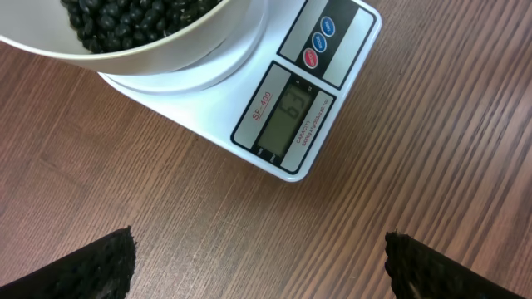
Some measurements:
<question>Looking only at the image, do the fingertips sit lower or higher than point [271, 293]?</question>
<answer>The fingertips are higher in the image.</answer>
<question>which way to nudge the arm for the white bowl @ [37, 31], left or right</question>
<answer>My answer: left.</answer>
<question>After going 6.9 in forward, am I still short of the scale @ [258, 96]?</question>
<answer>No.</answer>
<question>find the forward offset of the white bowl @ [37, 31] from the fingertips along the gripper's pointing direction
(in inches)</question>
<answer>Estimated 3.5 in.</answer>
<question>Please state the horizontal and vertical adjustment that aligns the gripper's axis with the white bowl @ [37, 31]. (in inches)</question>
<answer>The gripper should go 4.9 in left and 2.6 in up.</answer>
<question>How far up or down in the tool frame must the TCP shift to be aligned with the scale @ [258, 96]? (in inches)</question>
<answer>For the arm to point straight at the scale @ [258, 96], its up/down shift in the gripper frame is 0.8 in up.</answer>
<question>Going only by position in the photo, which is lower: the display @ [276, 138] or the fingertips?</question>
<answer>In the photo, the fingertips appear lower than the display @ [276, 138].</answer>
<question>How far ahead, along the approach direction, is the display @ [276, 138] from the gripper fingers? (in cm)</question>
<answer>Something like 11.1 cm.</answer>
